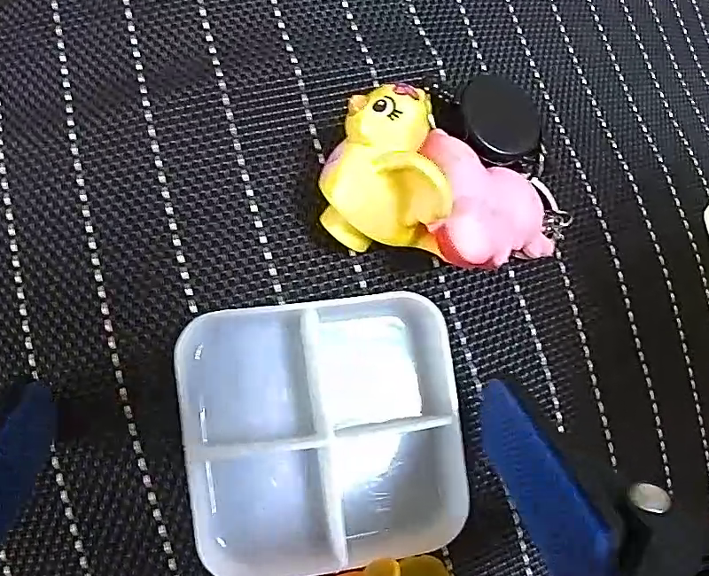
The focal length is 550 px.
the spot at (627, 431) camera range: 0.139 meters.
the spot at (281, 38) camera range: 0.134 meters.
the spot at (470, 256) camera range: 0.112 meters.
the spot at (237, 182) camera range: 0.127 meters.
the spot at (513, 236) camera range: 0.122 meters.
